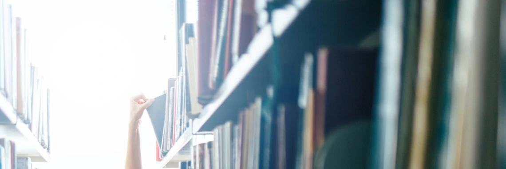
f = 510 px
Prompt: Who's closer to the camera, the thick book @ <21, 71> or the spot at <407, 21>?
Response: the spot at <407, 21>

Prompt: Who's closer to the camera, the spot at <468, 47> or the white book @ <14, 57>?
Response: the spot at <468, 47>

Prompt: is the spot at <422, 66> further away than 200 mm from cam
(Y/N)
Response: Y

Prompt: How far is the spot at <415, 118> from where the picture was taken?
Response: 489 mm

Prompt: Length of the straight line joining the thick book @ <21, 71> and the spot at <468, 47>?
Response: 1062 mm

